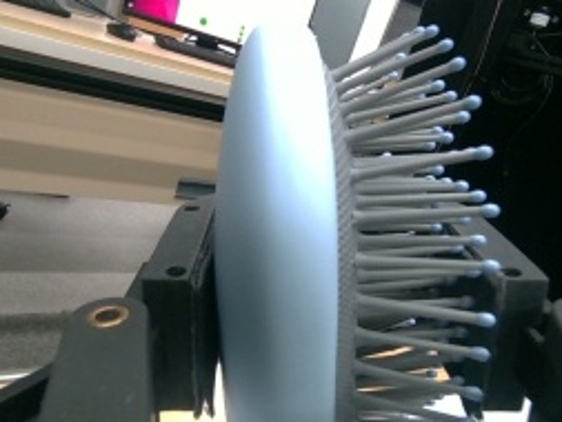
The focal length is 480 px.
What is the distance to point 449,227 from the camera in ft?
0.298

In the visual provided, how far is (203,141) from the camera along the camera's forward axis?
1.367 metres

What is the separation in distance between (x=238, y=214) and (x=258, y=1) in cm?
164.3

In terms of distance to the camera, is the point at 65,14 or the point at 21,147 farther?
the point at 65,14

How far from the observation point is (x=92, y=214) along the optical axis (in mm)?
1907

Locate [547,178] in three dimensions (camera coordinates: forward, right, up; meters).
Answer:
(1.268, 0.697, 0.085)

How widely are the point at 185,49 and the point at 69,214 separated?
2.792ft

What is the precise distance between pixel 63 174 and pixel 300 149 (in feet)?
4.274

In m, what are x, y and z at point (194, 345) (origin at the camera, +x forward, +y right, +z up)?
(0.079, -0.014, -0.022)

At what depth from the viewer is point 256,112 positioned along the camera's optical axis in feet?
0.244

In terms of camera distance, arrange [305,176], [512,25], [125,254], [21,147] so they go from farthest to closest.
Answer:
[125,254], [512,25], [21,147], [305,176]

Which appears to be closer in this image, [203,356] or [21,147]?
[203,356]

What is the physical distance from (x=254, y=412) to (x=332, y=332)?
17mm

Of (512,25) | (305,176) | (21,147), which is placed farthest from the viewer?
(512,25)

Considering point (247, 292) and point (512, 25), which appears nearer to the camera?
point (247, 292)

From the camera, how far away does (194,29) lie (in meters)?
1.528

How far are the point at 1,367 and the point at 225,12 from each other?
1192mm

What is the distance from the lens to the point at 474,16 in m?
1.240

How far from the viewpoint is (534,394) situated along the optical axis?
0.076 m

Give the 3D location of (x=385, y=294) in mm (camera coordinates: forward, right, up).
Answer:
(86, 18, -15)

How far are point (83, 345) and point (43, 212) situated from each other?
1.935 metres

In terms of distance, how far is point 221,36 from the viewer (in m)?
1.572

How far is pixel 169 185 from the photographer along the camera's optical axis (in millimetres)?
1399
